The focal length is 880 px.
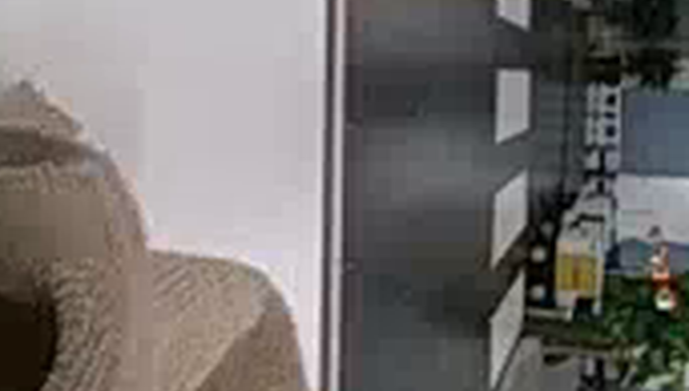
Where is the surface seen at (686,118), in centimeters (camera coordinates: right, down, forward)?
(473.5, -110.7, 1269.4)

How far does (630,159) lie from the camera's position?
1277.6 cm

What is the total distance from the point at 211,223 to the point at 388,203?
11.297ft

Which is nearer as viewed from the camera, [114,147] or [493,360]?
[114,147]

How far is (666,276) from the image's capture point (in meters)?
9.470

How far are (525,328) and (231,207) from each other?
8.468m

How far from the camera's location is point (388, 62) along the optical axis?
12.229 ft

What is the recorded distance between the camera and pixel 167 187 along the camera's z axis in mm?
356

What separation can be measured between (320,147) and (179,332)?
32.8cm

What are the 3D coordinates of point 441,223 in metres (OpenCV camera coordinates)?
(0.516, 0.143, 4.965)

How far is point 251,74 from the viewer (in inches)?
16.91

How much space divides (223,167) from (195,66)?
0.180 ft

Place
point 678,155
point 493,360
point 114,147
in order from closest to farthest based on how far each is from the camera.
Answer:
point 114,147 < point 493,360 < point 678,155

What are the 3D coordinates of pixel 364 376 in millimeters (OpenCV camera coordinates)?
(66, 718, 3640)

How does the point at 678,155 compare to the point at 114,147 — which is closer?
the point at 114,147

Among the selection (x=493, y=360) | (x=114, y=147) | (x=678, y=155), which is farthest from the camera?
(x=678, y=155)

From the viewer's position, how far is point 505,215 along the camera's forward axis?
735.2 centimetres

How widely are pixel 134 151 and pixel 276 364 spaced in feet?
0.389

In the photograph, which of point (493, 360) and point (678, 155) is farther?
point (678, 155)

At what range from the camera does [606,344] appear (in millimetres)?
8697

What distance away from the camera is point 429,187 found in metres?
4.632

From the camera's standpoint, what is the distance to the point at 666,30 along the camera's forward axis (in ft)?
42.636

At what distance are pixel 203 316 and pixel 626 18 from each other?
45.521 ft
